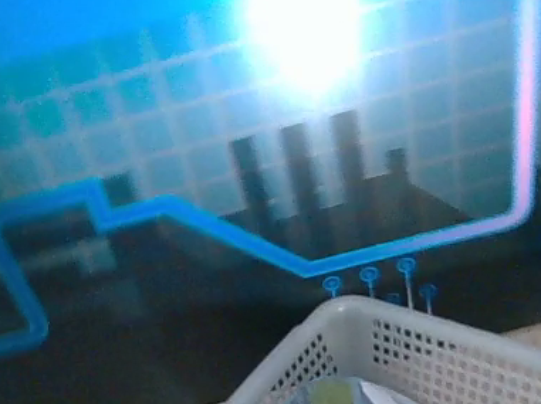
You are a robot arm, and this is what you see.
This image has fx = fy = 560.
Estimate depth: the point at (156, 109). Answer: 438 millimeters.
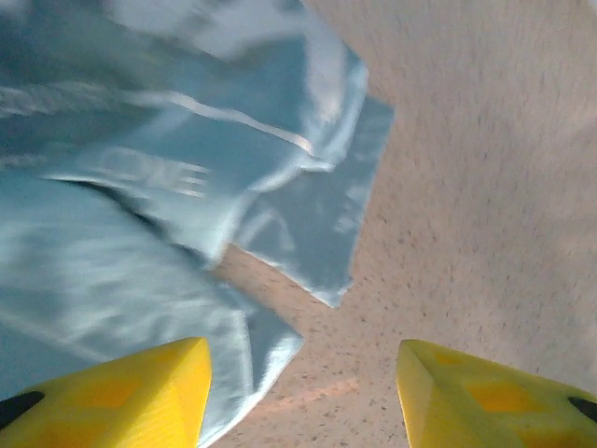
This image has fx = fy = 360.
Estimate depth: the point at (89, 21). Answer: 142 millimeters.
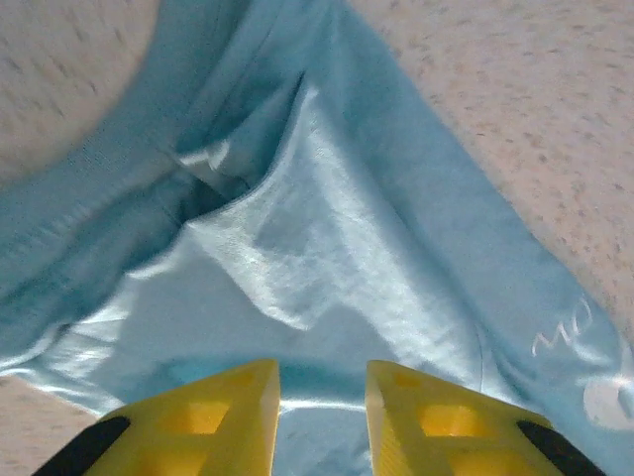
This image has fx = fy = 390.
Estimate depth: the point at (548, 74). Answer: 174 millimeters.
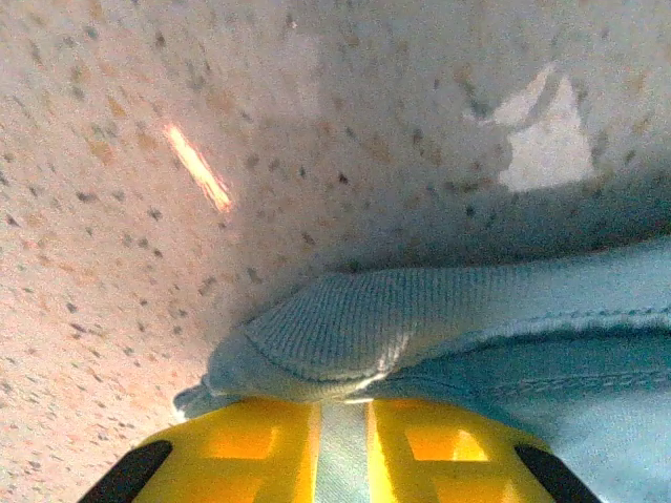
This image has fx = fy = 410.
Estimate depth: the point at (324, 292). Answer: 76 millimeters.
